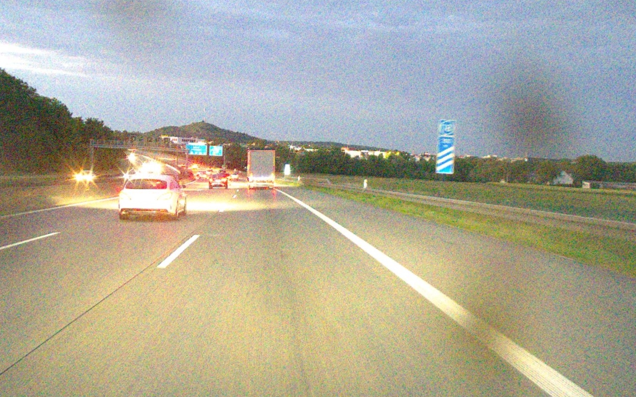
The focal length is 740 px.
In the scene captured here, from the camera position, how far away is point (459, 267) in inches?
497

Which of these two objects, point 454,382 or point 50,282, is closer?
point 454,382

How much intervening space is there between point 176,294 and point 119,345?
2.81 meters

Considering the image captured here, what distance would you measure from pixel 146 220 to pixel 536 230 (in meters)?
12.1

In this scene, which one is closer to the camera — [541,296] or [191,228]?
[541,296]

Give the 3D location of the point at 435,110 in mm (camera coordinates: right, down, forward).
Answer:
(4991, -3581, 31717)

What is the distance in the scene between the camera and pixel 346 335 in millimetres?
7244

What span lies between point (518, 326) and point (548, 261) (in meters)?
6.47

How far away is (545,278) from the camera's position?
11.5m

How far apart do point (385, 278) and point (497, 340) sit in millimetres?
4202

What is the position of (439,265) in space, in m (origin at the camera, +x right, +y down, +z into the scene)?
(2.09, 1.10, 13.01)

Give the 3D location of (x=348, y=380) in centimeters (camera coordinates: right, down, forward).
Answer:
(23, 129, 563)

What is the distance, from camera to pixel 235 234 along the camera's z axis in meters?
19.2

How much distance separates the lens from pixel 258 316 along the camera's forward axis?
8073mm

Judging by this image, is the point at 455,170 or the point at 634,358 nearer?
the point at 634,358

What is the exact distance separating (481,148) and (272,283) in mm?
22440

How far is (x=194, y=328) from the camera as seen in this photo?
748cm

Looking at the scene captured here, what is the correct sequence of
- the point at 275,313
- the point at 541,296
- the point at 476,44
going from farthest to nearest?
the point at 476,44
the point at 541,296
the point at 275,313

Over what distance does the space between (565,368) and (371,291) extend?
4.09 meters

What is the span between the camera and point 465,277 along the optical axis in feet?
37.0

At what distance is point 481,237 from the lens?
18860mm

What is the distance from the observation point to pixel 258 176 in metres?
73.1

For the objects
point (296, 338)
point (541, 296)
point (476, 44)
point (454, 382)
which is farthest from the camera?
point (476, 44)
